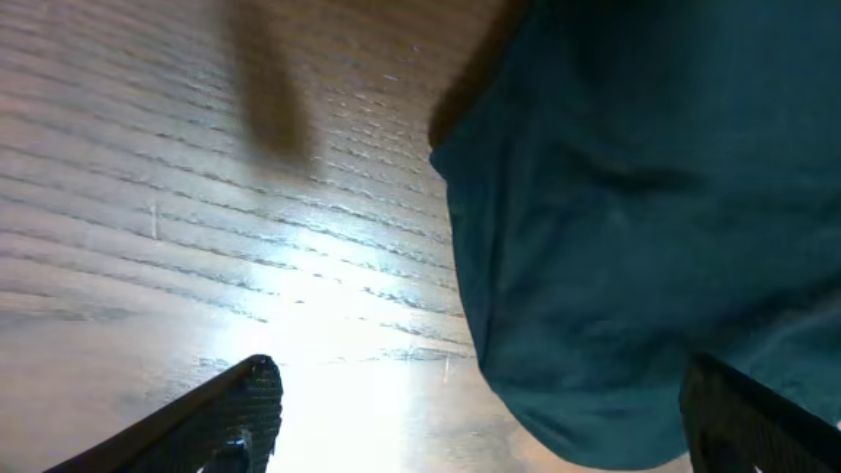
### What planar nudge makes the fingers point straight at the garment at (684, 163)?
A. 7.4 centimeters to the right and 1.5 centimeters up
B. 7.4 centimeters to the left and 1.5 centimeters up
A

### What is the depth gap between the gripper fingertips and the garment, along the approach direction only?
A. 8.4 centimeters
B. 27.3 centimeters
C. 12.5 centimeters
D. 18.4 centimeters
A

